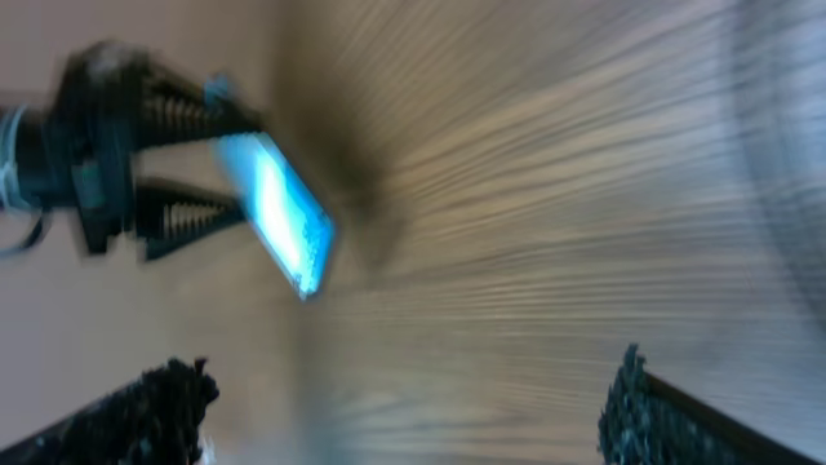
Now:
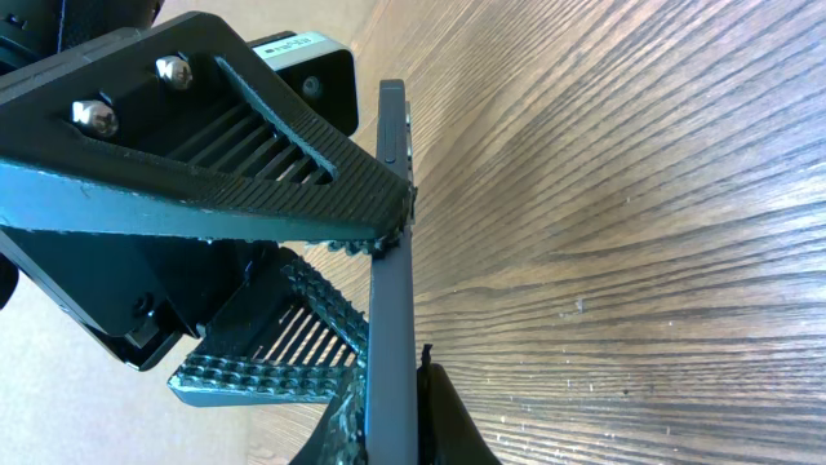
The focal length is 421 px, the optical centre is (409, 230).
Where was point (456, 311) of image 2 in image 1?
hidden
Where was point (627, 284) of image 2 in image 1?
[425, 187]
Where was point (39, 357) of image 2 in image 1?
out of view
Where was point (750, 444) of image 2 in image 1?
[488, 277]
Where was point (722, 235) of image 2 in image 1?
[470, 148]
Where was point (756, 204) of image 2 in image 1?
[485, 126]
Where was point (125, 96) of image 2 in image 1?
moved
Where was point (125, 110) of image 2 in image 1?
moved
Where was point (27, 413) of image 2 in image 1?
out of view
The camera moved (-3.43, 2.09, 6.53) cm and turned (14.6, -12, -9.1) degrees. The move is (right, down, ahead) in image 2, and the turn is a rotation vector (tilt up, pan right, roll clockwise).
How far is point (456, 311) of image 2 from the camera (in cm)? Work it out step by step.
Match in image 1: hidden, so can't triangulate
Estimated depth ≈ 28.9 cm
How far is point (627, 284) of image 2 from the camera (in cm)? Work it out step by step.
Match in image 1: (425, 187)
Lens distortion: small
Corrected for the turn = (425, 187) rotated by (-14.6, 12, 9.1) degrees = (514, 306)
Shift in x = 514 - 627 = -113 px
Pixels from centre = 514 - 409 = 105 px
Depth = (focal length × move right - pixels from centre × move ahead) / shift = (421 × (-3.43) - 105 × 6.53) / (-113) = (-1444.03 - 685.65) / (-113) = -2129.68 / (-113) = 18.8 cm
